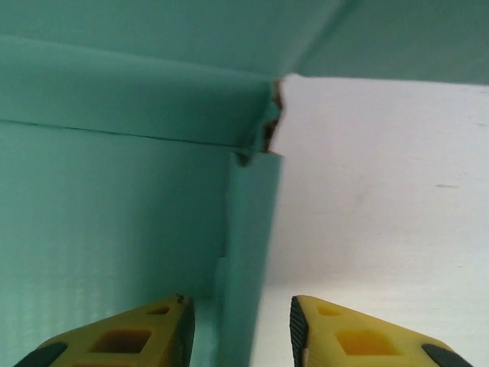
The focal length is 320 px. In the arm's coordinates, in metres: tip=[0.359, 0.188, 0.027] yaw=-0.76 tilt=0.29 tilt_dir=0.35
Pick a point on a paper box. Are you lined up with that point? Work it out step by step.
Paper box: pixel (104, 211)
Going straight down, the gripper lands at: (241, 298)
Gap right in the picture ~ -0.040 m
Gap up in the picture ~ 0.031 m
Picture right, in the arm's axes = (cos(yaw), sin(yaw)) = (cos(-0.76), sin(-0.76)) = (0.725, -0.689)
Picture up, in the arm's axes = (-sin(yaw), cos(yaw)) = (0.689, 0.725)
Move = gap right * picture right + gap up * picture up = -0.040 * (0.725, -0.689) + 0.031 * (0.689, 0.725) = (-0.008, 0.050) m
Goal = tip + move = (0.359, 0.188) + (-0.008, 0.050) = (0.351, 0.238) m
Length of the move = sqrt((-0.008)**2 + 0.050**2) = 0.051 m
Lined up (within 0.02 m)? 0.051 >= 0.02, so no
